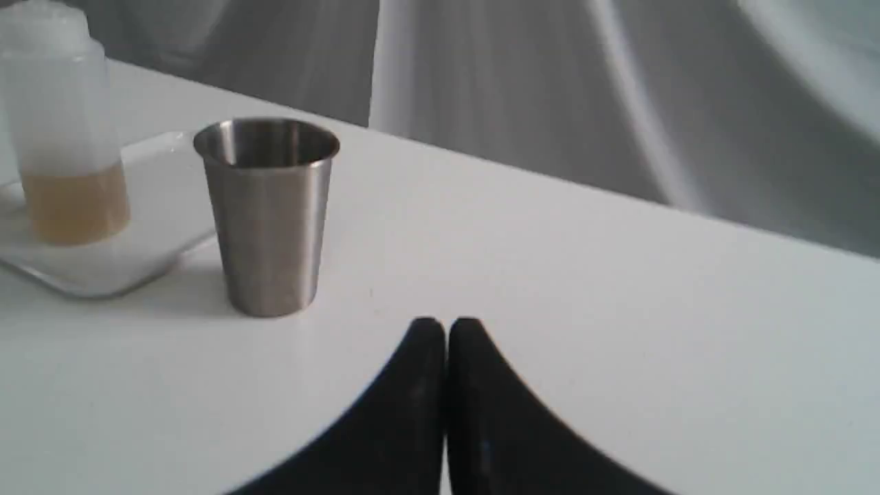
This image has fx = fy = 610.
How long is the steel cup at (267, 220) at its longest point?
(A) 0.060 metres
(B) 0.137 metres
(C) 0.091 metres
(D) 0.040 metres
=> B
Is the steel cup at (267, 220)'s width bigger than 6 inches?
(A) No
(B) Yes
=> A
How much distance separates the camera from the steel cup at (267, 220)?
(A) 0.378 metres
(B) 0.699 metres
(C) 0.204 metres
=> A
